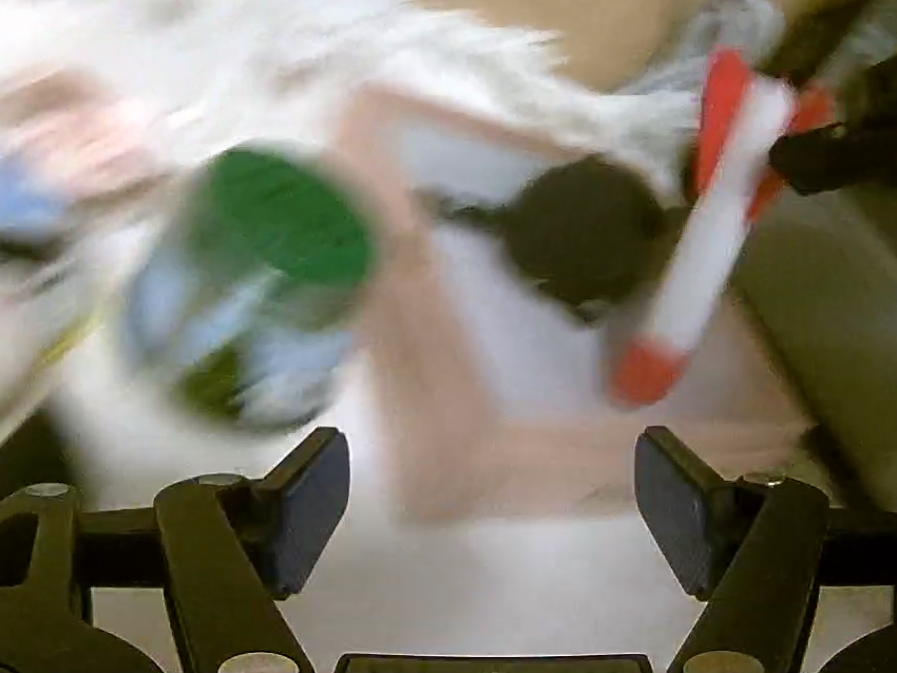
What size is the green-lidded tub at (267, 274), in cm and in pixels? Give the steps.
Physical span ≈ 9.1 cm
Edges: (186, 406), (334, 180)
Apparent span = sqrt((334 - 186)^2 + (406 - 180)^2) = 270 px
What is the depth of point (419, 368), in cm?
26.8
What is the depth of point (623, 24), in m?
0.51
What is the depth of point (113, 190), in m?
0.28
